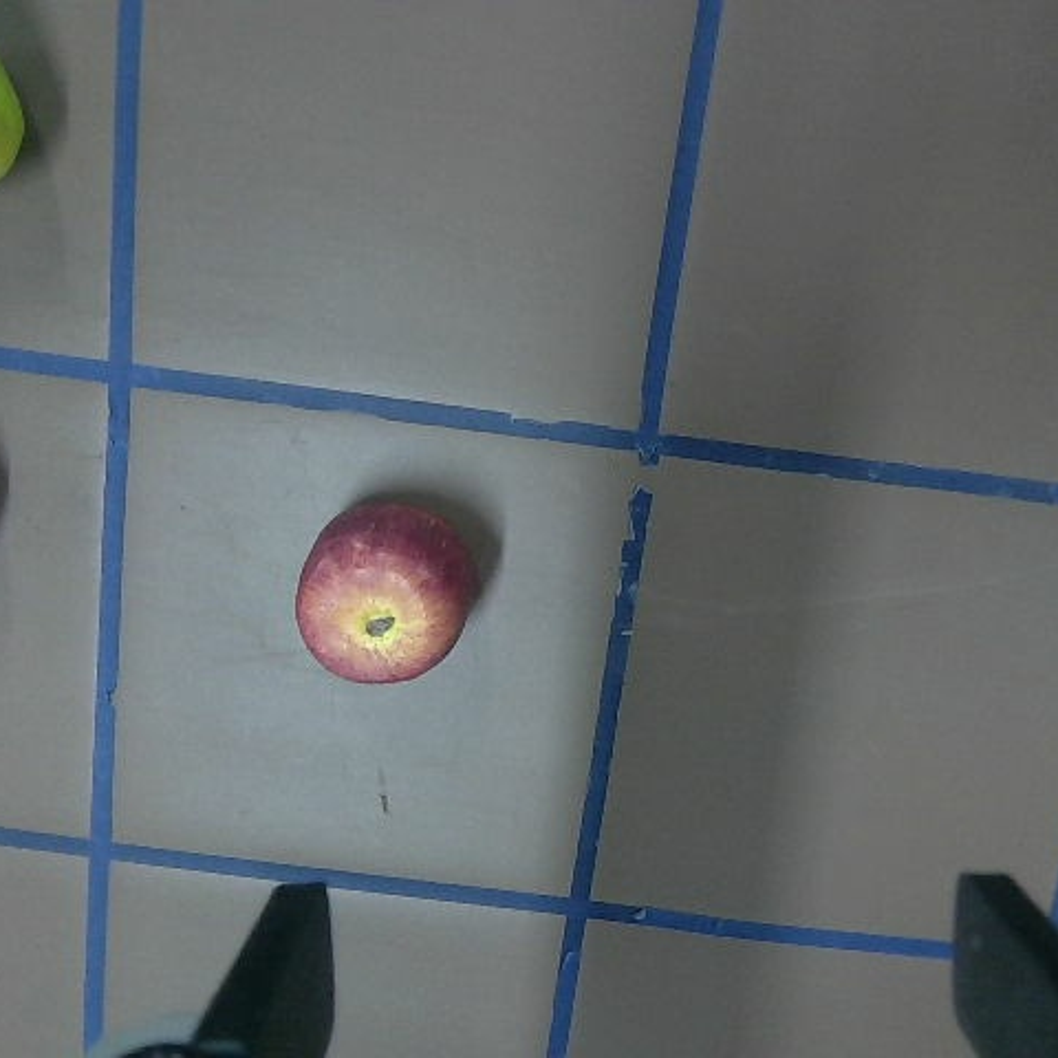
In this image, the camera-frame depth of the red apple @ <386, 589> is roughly 41.5 centimeters.
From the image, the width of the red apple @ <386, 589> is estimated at 6.9 centimeters.
